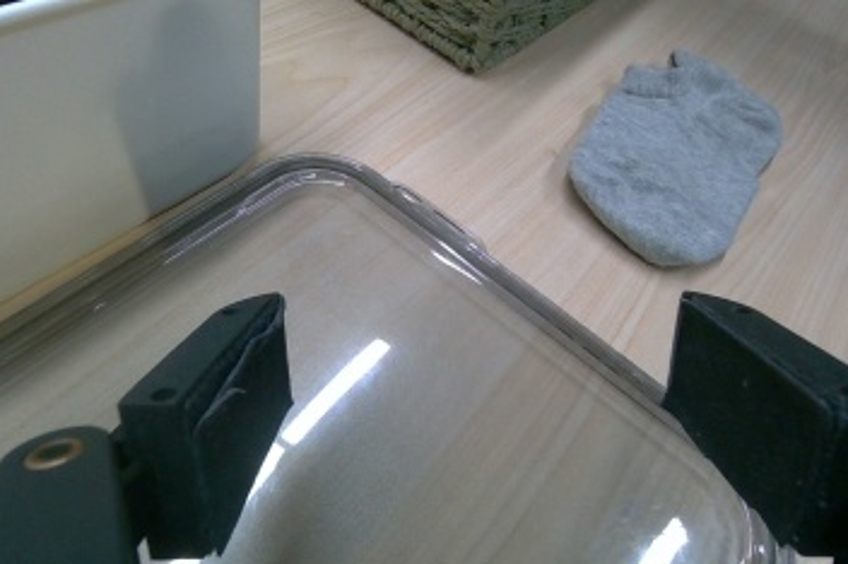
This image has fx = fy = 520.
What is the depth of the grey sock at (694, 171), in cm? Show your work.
True size: about 7.5 cm
Endpoints: (601, 111), (748, 205)
Apparent size = sqrt((748 - 601)^2 + (205 - 111)^2) = 174 px
Distance = focal length * true size / apparent size = 520 * 7.5 / 174 = 22.4 cm
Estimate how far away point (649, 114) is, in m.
0.247
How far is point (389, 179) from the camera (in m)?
0.193
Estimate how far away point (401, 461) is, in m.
0.142
